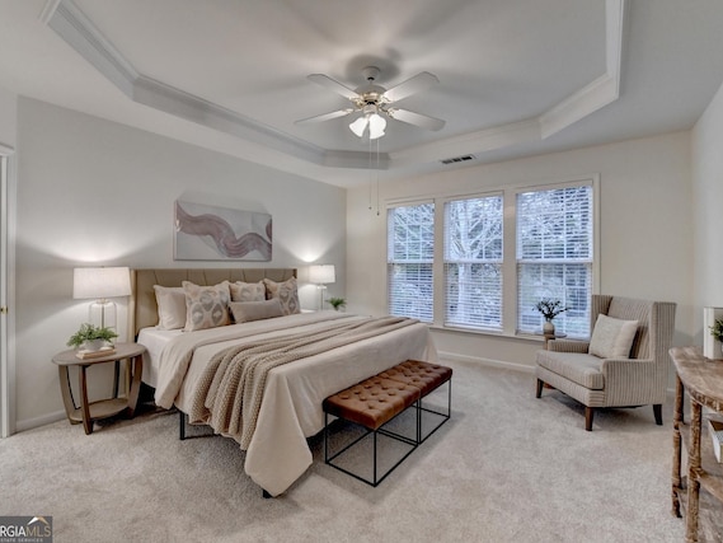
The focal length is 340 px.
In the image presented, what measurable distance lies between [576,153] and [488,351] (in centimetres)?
270

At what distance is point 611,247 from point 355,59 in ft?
11.0

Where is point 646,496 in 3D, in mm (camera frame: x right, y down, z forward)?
(1676, 1321, 1900)

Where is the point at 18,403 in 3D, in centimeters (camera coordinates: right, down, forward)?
(-275, 106, 288)

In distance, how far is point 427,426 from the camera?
2.86m

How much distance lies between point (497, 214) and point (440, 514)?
367 centimetres

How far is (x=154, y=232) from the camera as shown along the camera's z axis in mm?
3703

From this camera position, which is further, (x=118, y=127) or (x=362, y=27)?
(x=118, y=127)

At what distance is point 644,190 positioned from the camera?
3.48m

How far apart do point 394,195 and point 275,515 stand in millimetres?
4500

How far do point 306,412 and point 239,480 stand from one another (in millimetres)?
597

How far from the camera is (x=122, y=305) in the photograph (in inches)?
136

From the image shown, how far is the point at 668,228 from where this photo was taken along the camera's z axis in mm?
3364

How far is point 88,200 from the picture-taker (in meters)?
3.25

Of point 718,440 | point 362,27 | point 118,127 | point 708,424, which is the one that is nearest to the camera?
point 718,440

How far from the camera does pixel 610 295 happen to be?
138 inches

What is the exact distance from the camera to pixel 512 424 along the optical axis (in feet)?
9.34

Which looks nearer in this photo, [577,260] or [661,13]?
[661,13]

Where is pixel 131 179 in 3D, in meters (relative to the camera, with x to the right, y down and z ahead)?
(-2.30, -0.92, 3.53)

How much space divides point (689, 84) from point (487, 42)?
5.51 feet

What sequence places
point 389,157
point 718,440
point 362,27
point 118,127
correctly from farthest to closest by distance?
point 389,157, point 118,127, point 362,27, point 718,440

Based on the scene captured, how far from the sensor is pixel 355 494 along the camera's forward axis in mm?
2030

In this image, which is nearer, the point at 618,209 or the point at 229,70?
the point at 229,70
